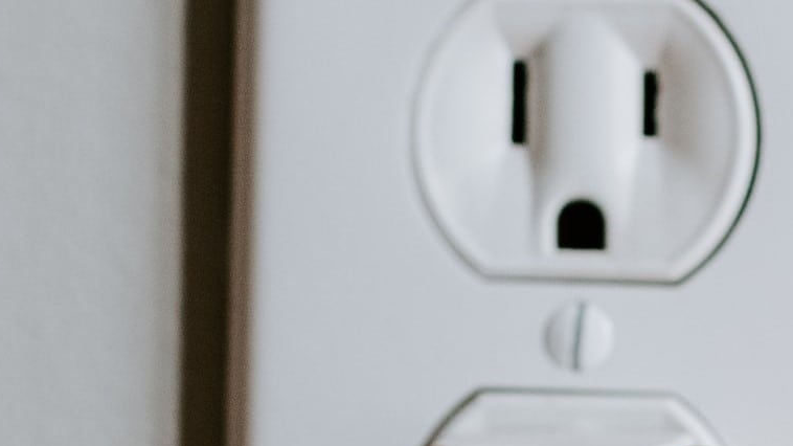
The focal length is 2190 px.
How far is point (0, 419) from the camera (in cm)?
23.2
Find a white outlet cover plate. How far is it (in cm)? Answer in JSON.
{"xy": [386, 280], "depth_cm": 22.4}
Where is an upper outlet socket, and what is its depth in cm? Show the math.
Location: (585, 135)
Endpoints: (416, 127), (753, 142)
Size in the image = √((753 - 416)² + (142 - 127)²) = 337 px
True size ≈ 3.5 cm
Depth = focal length × true size / size in the image = 2190 × 3.5 / 337 = 22.7 cm
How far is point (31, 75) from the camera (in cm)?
23.0
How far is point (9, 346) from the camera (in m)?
0.231
